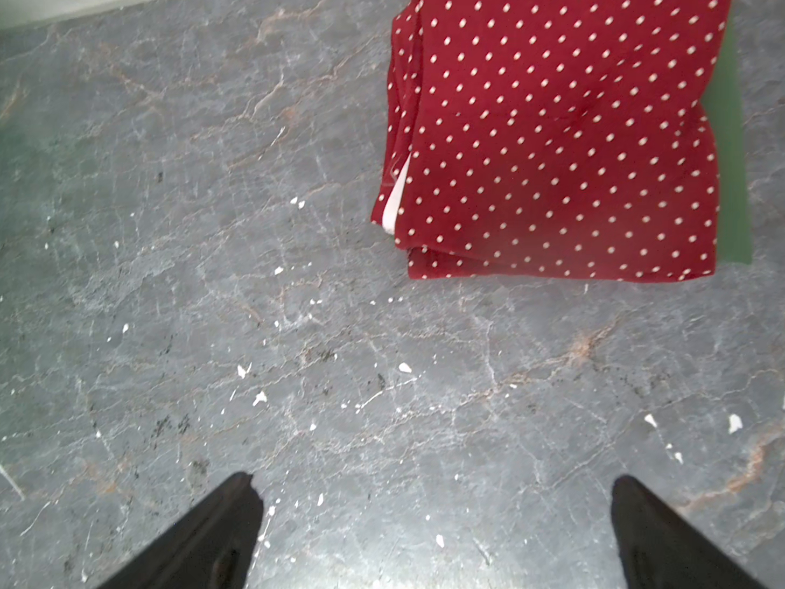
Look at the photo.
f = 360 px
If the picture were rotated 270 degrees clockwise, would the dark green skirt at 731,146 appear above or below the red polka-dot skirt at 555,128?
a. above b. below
a.
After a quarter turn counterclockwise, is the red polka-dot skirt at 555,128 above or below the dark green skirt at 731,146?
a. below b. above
a.
